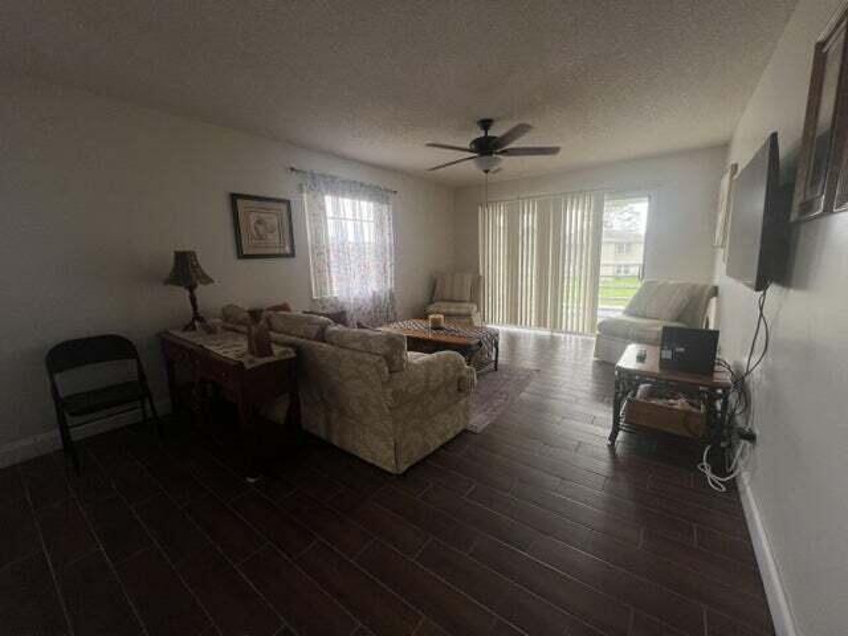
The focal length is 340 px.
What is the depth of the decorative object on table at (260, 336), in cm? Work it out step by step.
Edge pixels: (254, 308), (262, 358)
Physical span ~ 30.4 cm
Span in the image = sqrt((262 - 254)**2 + (358 - 308)**2) = 51 px
Distance = focal length * physical span / span in the image = 340 * 30.4 / 51 = 202.7 cm
